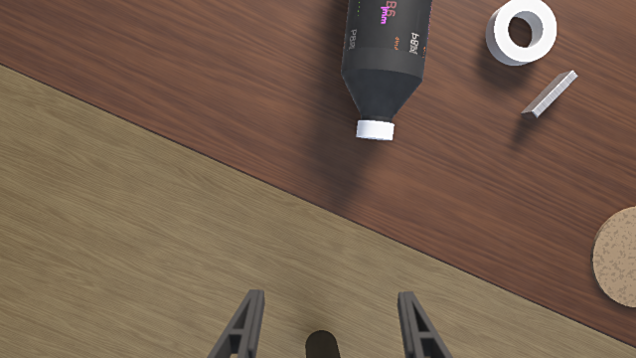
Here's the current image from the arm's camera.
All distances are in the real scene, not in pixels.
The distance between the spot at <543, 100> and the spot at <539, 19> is 7.2 cm.
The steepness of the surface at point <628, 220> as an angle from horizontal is 0°.
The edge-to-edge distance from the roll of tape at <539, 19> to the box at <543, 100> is 2.7 cm.
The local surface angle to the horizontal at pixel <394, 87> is 35°.
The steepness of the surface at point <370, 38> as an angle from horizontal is 31°.
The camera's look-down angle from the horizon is 86°.
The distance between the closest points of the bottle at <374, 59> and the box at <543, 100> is 10.5 cm.
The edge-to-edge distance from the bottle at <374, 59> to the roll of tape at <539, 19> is 6.3 cm.
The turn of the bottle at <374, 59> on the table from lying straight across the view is 84°.
